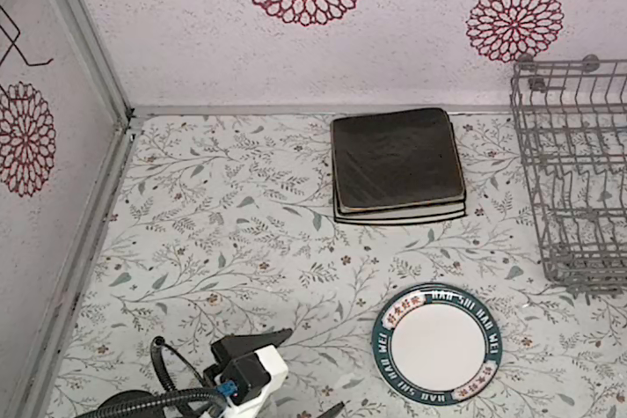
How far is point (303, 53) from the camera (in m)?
1.185
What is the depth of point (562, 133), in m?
1.205
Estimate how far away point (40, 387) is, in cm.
91.9
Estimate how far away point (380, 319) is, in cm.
93.5
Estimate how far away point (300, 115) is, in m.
1.238
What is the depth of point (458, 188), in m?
1.059
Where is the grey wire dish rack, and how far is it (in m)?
(615, 152), 1.180 m
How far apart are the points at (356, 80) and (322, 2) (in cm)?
18.4
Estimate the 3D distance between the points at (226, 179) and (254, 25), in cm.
27.2
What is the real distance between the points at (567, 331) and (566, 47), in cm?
51.6
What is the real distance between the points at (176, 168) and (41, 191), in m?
0.216
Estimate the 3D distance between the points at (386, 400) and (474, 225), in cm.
32.1
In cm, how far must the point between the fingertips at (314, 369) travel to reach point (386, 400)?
24.2
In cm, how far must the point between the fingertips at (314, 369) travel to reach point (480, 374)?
29.2
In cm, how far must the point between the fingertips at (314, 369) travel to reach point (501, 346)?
33.2
